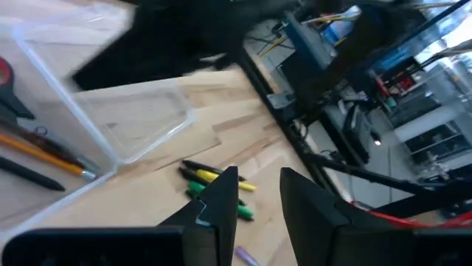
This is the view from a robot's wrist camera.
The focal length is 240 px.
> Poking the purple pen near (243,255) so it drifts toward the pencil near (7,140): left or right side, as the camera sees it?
right
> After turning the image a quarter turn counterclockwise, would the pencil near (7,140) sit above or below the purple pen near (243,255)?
below
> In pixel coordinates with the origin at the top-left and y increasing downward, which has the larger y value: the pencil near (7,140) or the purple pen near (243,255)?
the purple pen
